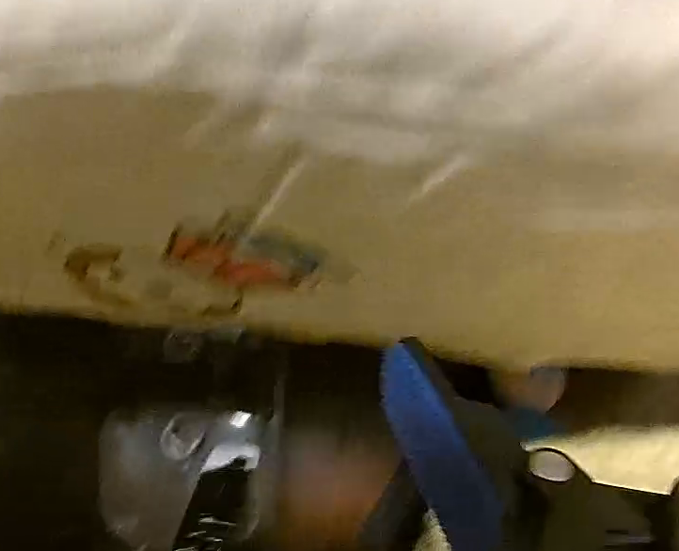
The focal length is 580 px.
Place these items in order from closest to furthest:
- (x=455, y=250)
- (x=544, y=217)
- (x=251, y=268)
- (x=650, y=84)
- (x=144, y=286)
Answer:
(x=650, y=84) < (x=544, y=217) < (x=455, y=250) < (x=251, y=268) < (x=144, y=286)

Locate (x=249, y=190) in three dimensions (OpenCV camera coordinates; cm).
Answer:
(-2.0, -2.0, 13.1)

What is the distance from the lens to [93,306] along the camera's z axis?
252 mm

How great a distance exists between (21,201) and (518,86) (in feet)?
0.44

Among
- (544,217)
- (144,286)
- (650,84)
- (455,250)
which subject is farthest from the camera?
(144,286)

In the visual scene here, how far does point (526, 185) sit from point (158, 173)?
0.270ft

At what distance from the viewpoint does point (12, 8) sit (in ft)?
0.29

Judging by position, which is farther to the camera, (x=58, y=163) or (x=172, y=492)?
(x=172, y=492)

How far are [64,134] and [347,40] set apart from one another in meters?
0.07

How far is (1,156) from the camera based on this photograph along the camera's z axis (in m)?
0.12

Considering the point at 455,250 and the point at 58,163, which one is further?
the point at 455,250

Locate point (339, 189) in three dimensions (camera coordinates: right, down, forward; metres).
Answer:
(0.000, -0.019, 0.126)

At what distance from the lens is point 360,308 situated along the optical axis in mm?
204

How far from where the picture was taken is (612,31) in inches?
3.40

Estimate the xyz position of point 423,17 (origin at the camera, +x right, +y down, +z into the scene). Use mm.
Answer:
(16, -41, 88)

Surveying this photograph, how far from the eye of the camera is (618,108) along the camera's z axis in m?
0.10

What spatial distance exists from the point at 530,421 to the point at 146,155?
1.263 ft

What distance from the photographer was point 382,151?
0.369 ft

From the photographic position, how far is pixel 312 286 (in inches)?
7.41

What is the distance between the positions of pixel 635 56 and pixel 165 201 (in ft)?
0.37

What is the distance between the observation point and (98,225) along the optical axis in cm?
15.9
